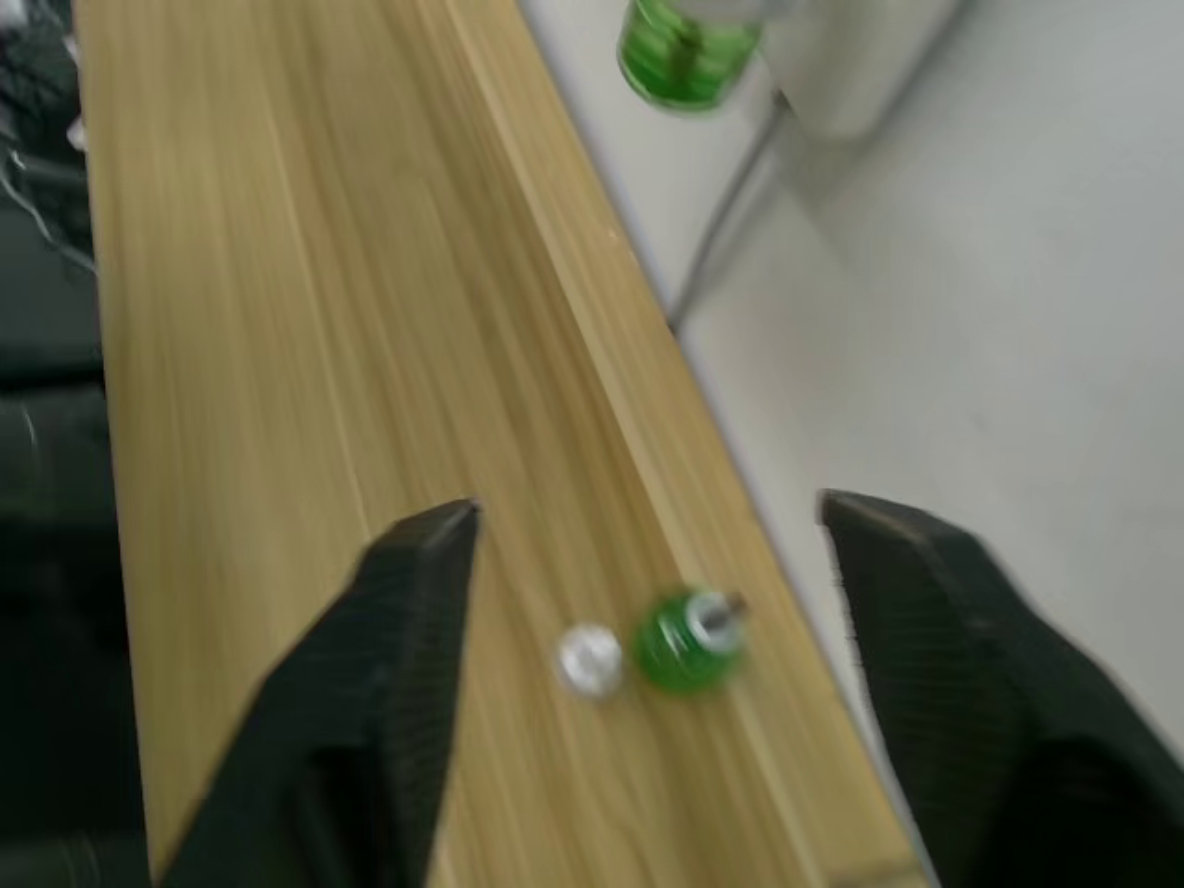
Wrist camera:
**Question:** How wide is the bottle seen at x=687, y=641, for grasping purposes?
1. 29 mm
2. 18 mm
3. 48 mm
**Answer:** 3. 48 mm

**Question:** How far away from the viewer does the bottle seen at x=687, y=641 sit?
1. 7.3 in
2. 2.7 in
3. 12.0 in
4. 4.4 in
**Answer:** 3. 12.0 in

